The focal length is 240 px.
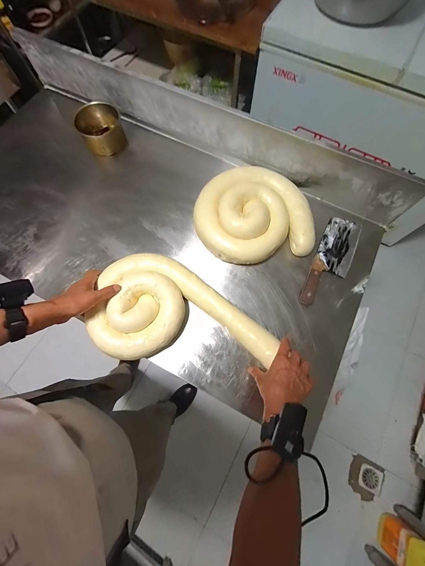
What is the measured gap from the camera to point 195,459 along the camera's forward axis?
4.029 feet

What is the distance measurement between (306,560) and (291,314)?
1.319 metres

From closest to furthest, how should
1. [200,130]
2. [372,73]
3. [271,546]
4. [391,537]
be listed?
[271,546], [200,130], [372,73], [391,537]

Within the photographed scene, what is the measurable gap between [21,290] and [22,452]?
26.2 centimetres

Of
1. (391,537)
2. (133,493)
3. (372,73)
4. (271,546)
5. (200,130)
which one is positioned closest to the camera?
(271,546)

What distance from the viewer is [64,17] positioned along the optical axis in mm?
1491

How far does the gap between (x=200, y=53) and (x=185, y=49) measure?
0.282 ft

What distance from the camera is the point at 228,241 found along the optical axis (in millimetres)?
588

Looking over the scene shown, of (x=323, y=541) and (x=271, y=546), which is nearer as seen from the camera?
(x=271, y=546)

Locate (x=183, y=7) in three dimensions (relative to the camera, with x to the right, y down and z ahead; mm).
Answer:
(-129, -1232, 1062)

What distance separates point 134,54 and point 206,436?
2350 millimetres

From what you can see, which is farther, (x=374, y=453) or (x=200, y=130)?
(x=374, y=453)

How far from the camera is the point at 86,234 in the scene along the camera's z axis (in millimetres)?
643

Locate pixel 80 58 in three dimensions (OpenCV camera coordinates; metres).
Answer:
(-0.368, -0.626, 0.660)

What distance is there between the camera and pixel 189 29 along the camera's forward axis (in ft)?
3.434

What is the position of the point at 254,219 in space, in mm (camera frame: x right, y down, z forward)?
(101, -153, 572)

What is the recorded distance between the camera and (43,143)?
72.6 centimetres

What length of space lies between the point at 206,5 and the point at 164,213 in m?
1.070

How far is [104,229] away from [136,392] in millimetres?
959

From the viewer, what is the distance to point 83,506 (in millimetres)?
254

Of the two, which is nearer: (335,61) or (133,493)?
(133,493)

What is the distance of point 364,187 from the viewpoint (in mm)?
586

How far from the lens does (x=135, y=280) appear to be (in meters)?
0.531
